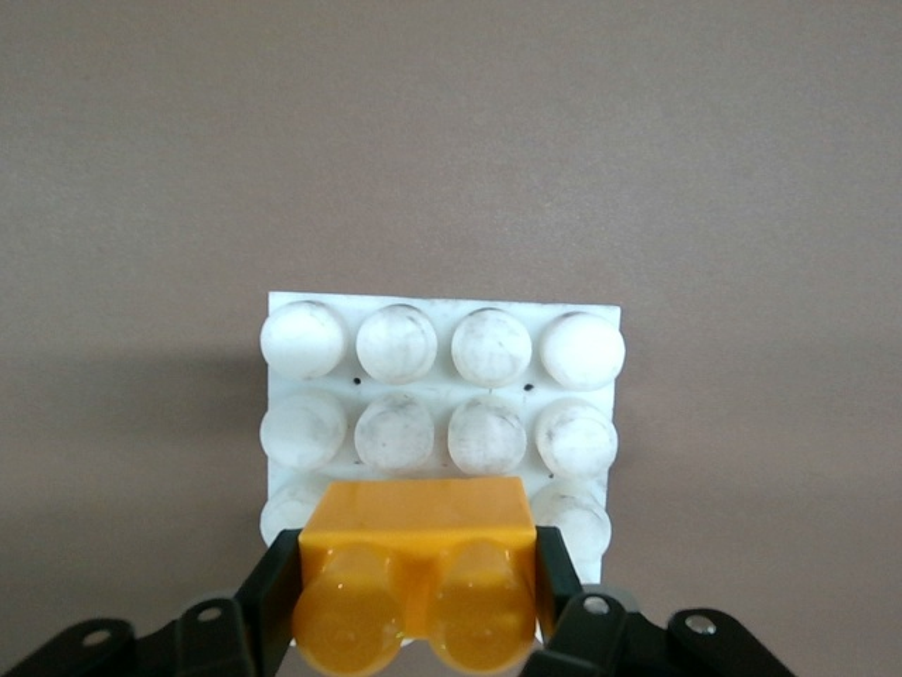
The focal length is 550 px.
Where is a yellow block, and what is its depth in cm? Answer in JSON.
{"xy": [420, 564], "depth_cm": 13.7}
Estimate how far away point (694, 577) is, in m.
0.22
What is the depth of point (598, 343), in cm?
18.7
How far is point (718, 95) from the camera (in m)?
0.20
